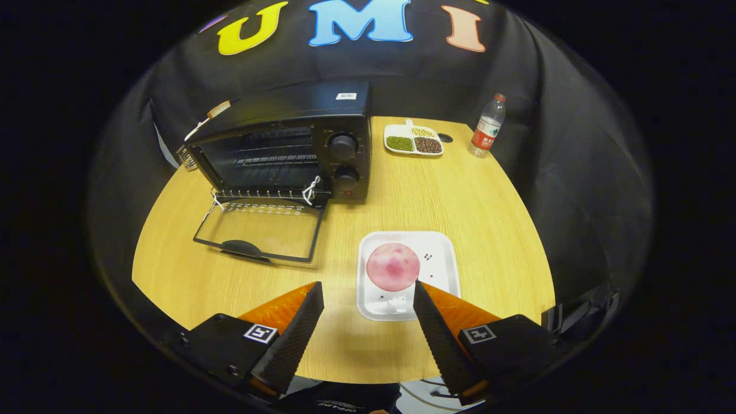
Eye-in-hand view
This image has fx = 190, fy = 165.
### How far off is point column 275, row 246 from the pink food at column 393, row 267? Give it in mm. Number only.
205

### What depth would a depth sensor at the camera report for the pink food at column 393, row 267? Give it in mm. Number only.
278

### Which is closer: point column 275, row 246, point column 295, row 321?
point column 295, row 321

